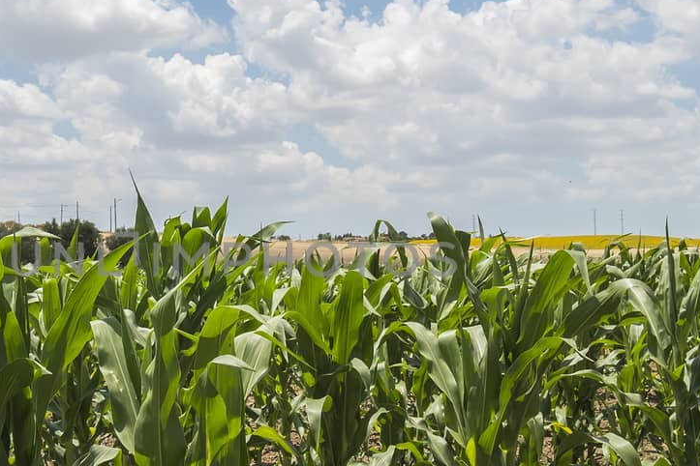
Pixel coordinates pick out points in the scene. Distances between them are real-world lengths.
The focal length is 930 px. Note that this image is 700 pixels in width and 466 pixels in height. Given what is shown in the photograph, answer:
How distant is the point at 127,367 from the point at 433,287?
10.3 ft

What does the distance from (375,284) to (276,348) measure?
1.90ft

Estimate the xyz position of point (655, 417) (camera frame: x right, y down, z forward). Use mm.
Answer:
(1101, 678, 3557)

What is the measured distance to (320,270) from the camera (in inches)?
151

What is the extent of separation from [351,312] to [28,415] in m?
1.26

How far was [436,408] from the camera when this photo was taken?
315 cm

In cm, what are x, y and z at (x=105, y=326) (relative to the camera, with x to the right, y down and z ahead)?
(-53, 20, 197)

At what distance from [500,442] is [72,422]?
1.31 m

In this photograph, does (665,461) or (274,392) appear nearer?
(665,461)

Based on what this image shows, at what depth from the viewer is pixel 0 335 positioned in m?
1.91

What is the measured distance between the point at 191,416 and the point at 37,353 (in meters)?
0.77

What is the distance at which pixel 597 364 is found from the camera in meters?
4.06

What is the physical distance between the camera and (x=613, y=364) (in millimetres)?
4963

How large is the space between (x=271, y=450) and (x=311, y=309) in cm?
329

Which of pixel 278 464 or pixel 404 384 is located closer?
pixel 404 384

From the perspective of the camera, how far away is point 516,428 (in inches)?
114

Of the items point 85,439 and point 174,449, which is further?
point 85,439

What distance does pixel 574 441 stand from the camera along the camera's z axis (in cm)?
311

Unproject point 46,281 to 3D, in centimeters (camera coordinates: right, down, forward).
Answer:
(-84, 14, 250)

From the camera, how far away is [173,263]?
12.6 ft

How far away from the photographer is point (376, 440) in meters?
6.21

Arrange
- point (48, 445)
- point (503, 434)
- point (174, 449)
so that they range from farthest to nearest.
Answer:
point (48, 445) > point (503, 434) > point (174, 449)

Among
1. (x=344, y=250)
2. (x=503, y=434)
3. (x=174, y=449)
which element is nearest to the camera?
(x=174, y=449)
